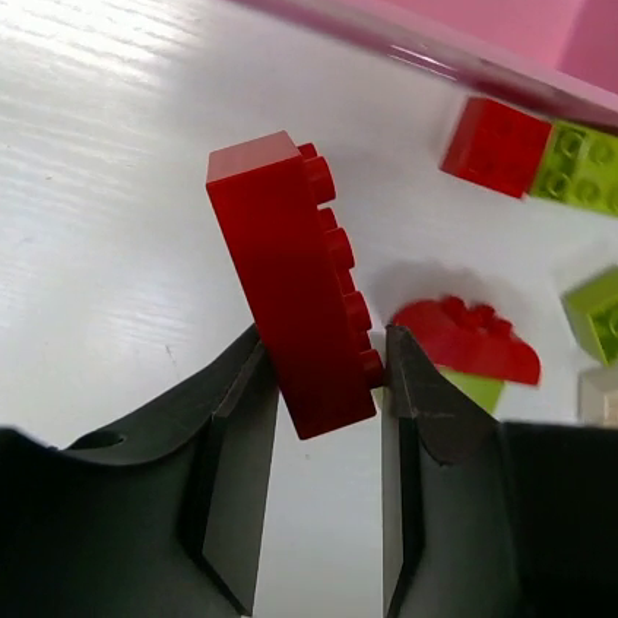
TCP approach offset of the pink container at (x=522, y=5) (centimetres): 13.8
the long red lego left/right from fingers (centimetres; use signs: + is right): -0.4
the pink container sideways distance from gripper (centimetres; positive means right): 7.3
